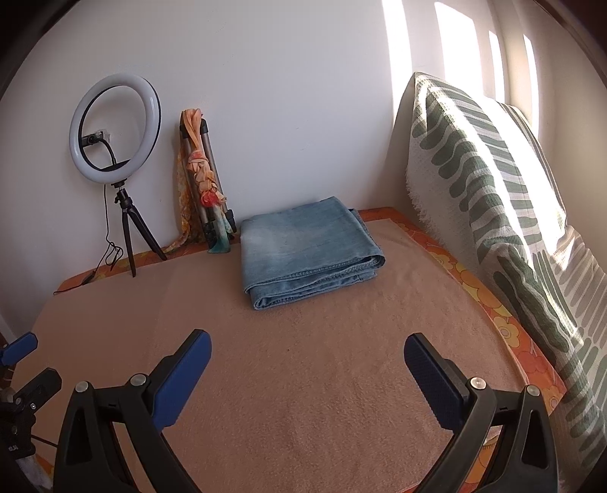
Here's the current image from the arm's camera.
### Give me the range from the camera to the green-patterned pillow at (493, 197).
Estimated at 13.7 in.

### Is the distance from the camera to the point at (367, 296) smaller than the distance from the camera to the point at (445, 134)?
yes

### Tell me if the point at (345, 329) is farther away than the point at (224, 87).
no

